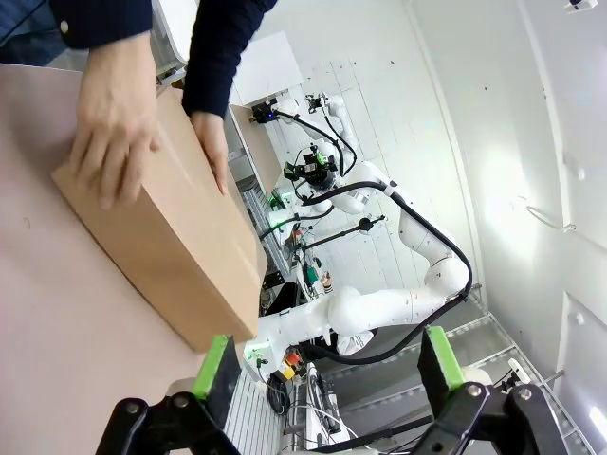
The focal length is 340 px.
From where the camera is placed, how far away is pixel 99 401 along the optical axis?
0.273m

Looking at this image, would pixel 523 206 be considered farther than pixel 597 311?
Yes

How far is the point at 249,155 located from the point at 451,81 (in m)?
1.862

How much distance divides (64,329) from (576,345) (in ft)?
8.749

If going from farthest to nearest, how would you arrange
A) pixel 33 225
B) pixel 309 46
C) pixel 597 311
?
pixel 309 46, pixel 597 311, pixel 33 225

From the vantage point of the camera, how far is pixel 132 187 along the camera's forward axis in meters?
0.302

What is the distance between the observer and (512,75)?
1.680 m

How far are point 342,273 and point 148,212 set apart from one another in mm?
3187

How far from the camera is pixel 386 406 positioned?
3073 mm

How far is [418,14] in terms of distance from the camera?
2498mm

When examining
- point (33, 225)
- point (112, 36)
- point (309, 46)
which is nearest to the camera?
point (112, 36)

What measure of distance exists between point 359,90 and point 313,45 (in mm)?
592

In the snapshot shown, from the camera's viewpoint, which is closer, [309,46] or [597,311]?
[597,311]

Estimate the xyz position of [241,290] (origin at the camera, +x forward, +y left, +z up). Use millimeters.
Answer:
(494, 91, -85)

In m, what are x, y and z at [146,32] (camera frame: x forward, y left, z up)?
(0.256, 0.144, 0.184)

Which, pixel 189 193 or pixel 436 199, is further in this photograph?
pixel 436 199

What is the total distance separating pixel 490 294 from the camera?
3146 millimetres

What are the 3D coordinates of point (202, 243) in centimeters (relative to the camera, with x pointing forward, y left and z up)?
(43.0, 13.0, -1.4)

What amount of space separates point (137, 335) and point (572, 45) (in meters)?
1.900

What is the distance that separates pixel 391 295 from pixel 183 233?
2.275 ft

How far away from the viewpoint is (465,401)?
82mm

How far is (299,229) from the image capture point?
2597 mm

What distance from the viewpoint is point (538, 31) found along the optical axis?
126.1 centimetres
